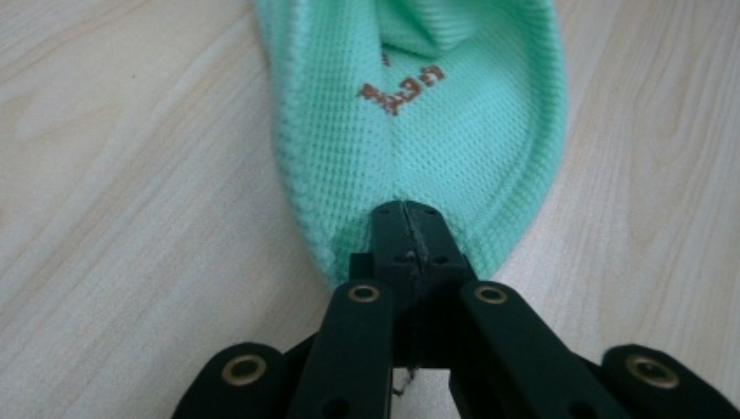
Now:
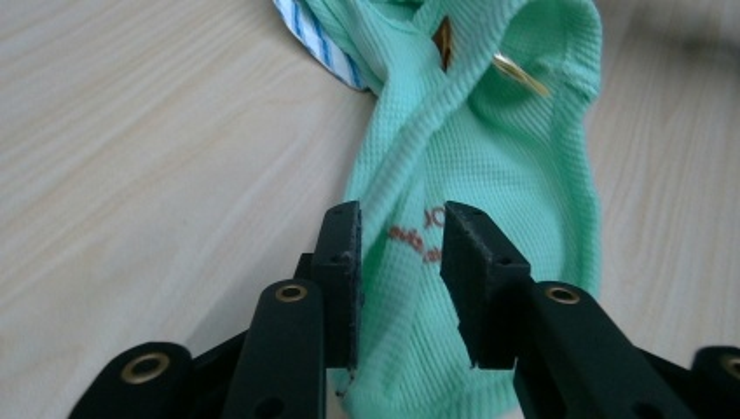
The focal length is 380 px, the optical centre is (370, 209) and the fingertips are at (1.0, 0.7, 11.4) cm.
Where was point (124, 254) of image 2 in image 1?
[58, 109]
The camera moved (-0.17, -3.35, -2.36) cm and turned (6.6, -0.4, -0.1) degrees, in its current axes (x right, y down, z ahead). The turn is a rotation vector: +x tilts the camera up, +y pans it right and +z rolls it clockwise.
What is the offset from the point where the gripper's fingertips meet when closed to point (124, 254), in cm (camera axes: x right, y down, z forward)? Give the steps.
In image 1: (58, 109)
Lens distortion: small
Without the rotation = (58, 109) rotated by (-6.6, 0.4, 0.1) degrees = (70, 155)
Parallax in y = 155 − 254 = -99 px
Pixels from centre = 155 − 209 = -54 px
Depth = (focal length × move down − pixels from centre × move ahead) ÷ parallax = (380 × (-3.35) − (-54) × (-2.36)) ÷ (-99) = (-1273 − 127.44) ÷ (-99) = -1400.44 ÷ (-99) = 14.1 cm
Right of the camera = (x − centre x) × depth ÷ focal length = (124 − 370) × 14.1 ÷ 380 = -9.1 cm
Down from the camera = (y − centre y) × depth ÷ focal length = (254 − 209) × 14.1 ÷ 380 = 1.7 cm
From the fingertips = (right, down, depth) − fingertips = (-9.1, 1.7, 14.1) − (1.0, 0.7, 11.4) = (-10.1, 1.0, 2.7) cm
Would closing now pinch that exact spot? no
